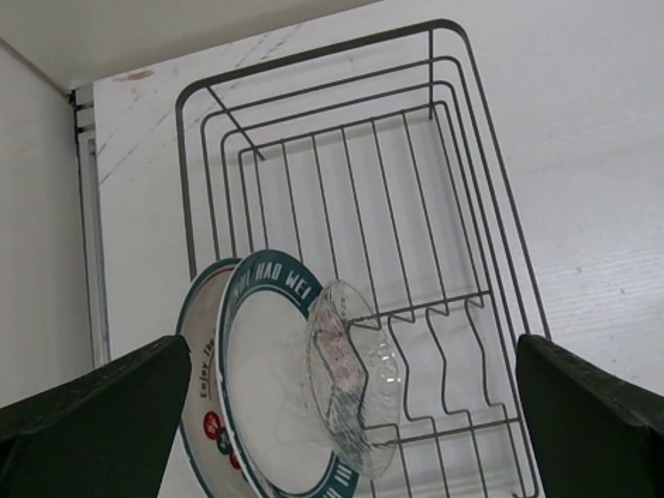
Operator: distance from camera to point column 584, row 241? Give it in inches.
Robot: roughly 19.1 in
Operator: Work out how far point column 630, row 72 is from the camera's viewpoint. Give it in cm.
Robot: roughly 52.2 cm
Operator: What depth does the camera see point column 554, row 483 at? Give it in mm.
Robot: roughly 113 mm
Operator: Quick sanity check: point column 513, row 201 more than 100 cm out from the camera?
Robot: no
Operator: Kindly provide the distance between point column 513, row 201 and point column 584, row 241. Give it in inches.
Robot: roughly 2.9 in
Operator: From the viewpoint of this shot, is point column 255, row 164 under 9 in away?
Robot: no
